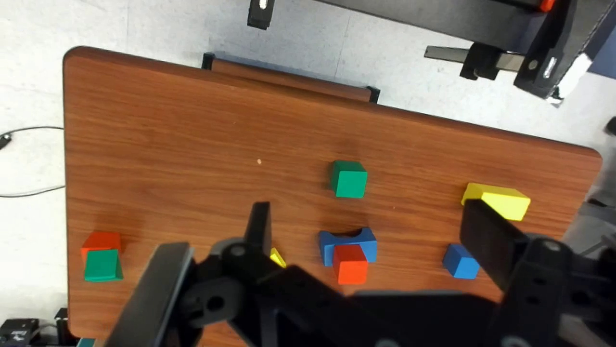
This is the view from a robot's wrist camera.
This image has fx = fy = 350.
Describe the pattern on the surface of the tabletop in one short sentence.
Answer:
The tabletop has a streaky wood-grain pattern.
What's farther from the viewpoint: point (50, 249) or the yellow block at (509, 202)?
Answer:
point (50, 249)
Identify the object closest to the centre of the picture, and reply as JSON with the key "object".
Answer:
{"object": "green block"}
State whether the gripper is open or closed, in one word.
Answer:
Open
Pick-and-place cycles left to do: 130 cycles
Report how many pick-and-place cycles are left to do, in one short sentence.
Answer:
There are 130 cycles left to do.
